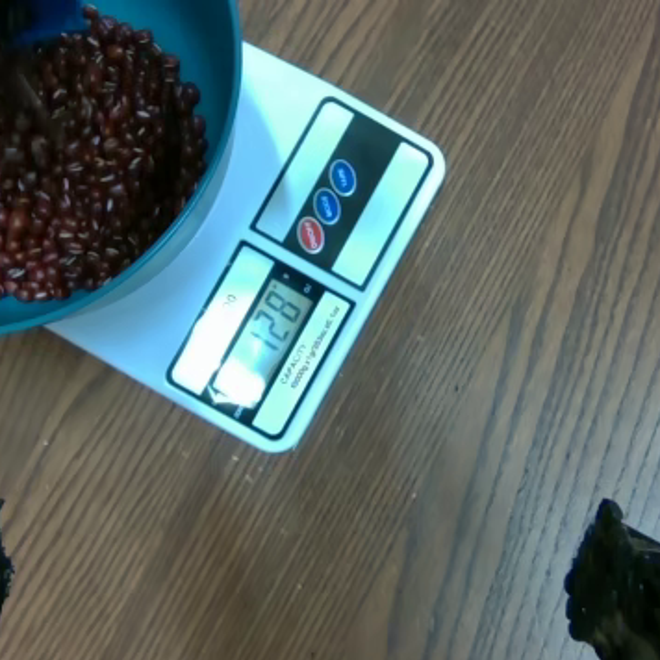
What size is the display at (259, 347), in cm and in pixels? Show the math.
Physical size: about 5.6 cm
Opposite edges: (227, 403), (293, 289)
Size in the image = sqrt((293 - 227)^2 + (403 - 289)^2) = 132 px
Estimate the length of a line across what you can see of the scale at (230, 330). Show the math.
Physical size: about 15.1 cm
Opposite edges: (166, 397), (342, 92)
Size in the image = sqrt((342 - 166)^2 + (397 - 92)^2) = 352 px
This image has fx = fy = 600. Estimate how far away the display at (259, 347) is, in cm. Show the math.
Depth = focal length * physical size / size in the image = 600 * 5.6 / 132 = 25.5 cm
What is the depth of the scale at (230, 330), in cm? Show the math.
Depth = focal length * physical size / size in the image = 600 * 15.1 / 352 = 25.7 cm
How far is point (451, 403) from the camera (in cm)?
26.6
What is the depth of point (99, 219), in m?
0.228
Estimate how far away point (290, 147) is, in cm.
26.0
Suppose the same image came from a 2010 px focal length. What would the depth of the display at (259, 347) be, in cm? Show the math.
Depth = focal length * physical size / size in the image = 2010 * 5.6 / 132 = 85.3 cm
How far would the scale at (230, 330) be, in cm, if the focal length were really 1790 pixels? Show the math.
Depth = focal length * physical size / size in the image = 1790 * 15.1 / 352 = 76.8 cm
